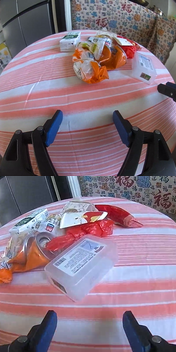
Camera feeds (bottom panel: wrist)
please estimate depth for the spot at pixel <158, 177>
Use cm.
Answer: 59cm.
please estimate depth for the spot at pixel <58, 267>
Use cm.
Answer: 17cm.
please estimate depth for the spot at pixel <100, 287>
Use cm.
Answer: 17cm.
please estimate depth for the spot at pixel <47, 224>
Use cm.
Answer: 25cm.
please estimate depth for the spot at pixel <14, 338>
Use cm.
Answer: 13cm.
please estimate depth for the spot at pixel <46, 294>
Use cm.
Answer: 18cm.
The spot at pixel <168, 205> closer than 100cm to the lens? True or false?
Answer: True
